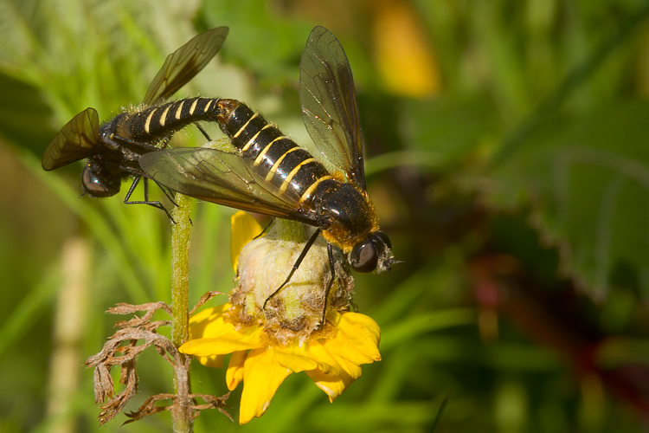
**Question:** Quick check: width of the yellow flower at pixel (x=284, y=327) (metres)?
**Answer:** Roughly 0.013 m.

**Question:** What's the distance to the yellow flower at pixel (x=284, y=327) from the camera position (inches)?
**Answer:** Maybe 2.5 in.

